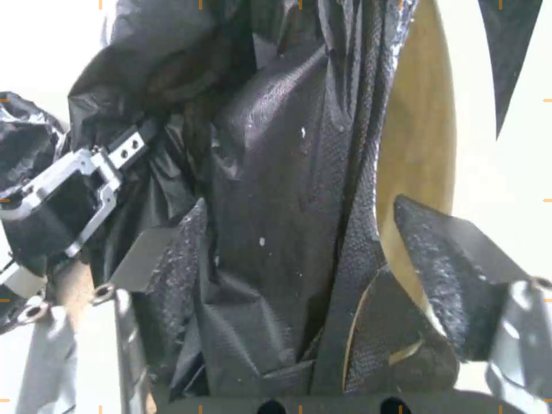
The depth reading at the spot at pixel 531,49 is 0.275 m.
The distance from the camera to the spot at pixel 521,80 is 0.291 m.
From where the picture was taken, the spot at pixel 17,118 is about 0.907 m away.
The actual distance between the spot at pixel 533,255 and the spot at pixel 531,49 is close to 0.200 m.
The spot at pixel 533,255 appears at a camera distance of 0.358 m.
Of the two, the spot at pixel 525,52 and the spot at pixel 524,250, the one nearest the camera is the spot at pixel 525,52.
